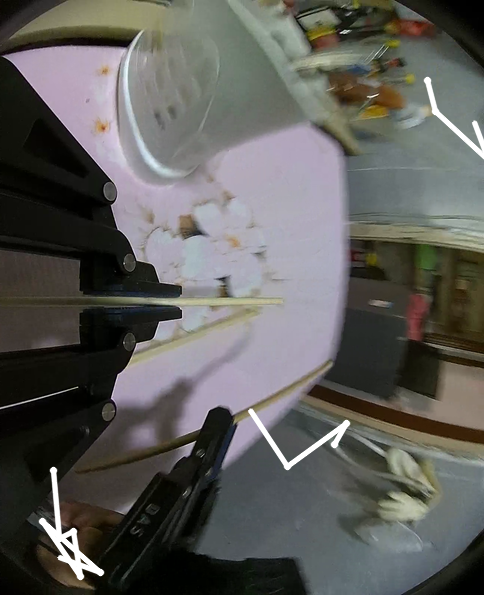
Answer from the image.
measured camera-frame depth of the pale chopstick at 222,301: 153 millimeters
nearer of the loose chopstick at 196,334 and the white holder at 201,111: the white holder
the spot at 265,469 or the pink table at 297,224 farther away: the spot at 265,469
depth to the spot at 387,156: 425 millimeters
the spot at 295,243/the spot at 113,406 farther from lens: the spot at 295,243
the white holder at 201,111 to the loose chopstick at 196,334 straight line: 172 millimeters
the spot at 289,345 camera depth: 310 millimeters
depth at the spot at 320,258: 329 millimeters
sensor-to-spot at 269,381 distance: 290 millimeters
